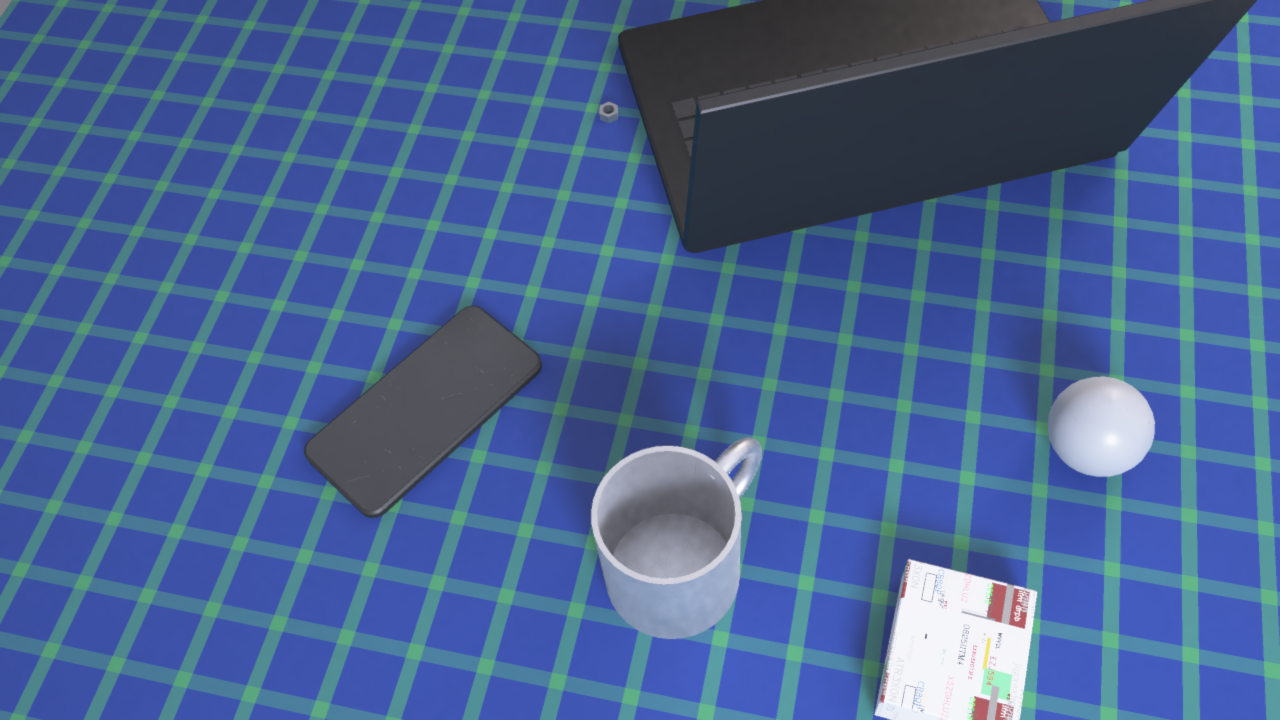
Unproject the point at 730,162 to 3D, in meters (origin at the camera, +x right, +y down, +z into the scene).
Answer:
(0.051, -0.111, 0.668)

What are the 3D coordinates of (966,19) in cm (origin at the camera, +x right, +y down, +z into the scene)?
(23.9, -25.0, 87.3)

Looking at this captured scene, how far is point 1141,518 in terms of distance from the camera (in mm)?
677

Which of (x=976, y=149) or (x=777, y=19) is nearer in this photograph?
(x=976, y=149)

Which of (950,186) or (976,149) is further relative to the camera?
(950,186)

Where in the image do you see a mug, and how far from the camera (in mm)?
(673,535), 684 mm

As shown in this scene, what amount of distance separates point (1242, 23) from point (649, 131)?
1.455ft

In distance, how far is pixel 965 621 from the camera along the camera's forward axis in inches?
24.54

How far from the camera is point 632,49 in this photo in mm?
878

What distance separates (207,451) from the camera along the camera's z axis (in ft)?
2.417

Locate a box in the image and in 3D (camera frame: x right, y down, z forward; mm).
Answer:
[956, 647], at (164, 149, 616)

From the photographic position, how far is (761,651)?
0.650 metres

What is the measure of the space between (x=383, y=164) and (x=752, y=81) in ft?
0.888

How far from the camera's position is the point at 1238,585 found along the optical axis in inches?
25.71

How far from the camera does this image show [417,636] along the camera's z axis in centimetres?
66.7

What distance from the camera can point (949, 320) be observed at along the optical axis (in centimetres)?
75.3

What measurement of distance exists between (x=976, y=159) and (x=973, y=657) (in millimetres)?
317

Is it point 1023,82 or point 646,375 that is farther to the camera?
point 646,375

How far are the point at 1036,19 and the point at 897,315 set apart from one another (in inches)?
10.89
